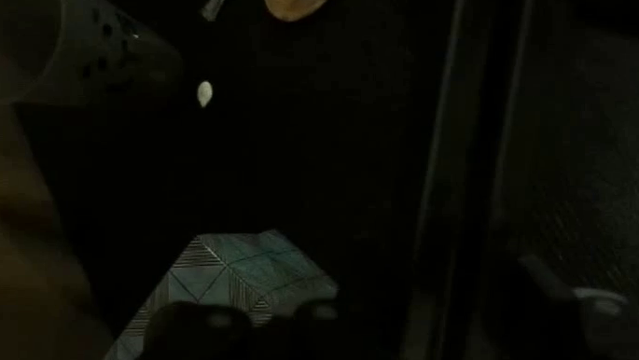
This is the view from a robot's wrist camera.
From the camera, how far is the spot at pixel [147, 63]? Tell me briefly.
Looking through the camera, the spot at pixel [147, 63] is about 49.8 centimetres away.
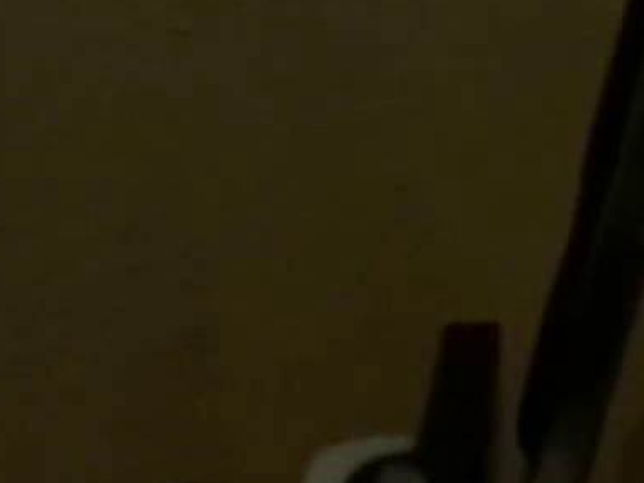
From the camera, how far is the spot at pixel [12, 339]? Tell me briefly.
Looking through the camera, the spot at pixel [12, 339] is about 29.2 centimetres away.
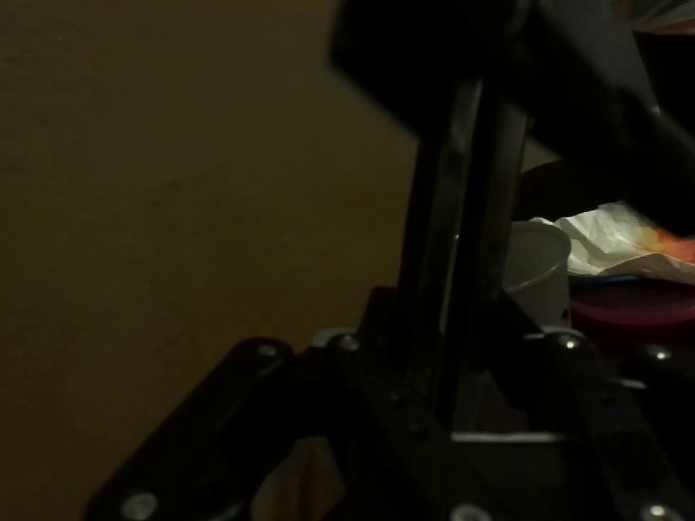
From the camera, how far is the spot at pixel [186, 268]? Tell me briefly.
Looking through the camera, the spot at pixel [186, 268] is about 30.8 centimetres away.
